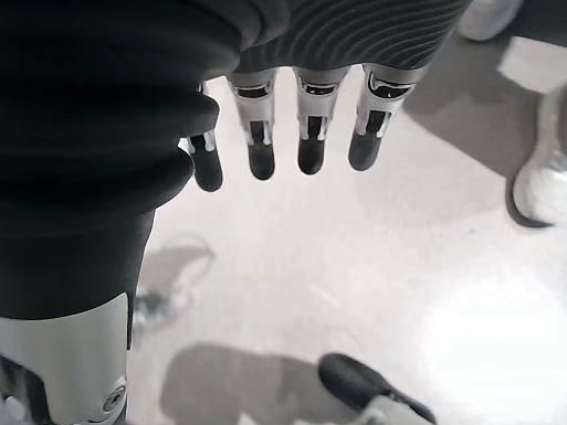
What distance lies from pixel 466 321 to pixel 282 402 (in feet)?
1.04

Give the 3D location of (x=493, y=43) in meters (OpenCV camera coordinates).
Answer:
(0.369, -0.296, 0.602)

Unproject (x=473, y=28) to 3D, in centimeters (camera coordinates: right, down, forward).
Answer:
(33.2, -32.1, 59.9)

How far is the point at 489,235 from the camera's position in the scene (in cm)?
53.3

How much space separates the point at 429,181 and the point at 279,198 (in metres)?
0.26

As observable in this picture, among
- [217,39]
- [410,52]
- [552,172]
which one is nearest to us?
[217,39]

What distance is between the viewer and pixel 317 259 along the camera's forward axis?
0.58 metres

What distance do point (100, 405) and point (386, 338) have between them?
53.2 cm

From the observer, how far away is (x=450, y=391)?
19.41 inches

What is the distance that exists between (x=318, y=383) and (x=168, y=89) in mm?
575

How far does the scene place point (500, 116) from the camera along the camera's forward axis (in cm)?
57.2

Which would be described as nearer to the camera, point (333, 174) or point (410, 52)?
point (410, 52)

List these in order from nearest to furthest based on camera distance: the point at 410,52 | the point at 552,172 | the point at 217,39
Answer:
the point at 217,39, the point at 410,52, the point at 552,172

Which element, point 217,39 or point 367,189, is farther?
point 367,189

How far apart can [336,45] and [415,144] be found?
22.31 inches

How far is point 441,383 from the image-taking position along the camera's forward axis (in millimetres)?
498

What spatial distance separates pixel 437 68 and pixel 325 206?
0.32 metres

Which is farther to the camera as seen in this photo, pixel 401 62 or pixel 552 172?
pixel 552 172

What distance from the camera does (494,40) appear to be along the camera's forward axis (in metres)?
0.60

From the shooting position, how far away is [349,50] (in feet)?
0.25

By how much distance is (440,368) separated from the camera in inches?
19.83

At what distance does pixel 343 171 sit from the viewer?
0.61 m

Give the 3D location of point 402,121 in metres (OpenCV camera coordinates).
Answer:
(0.212, -0.158, 0.607)
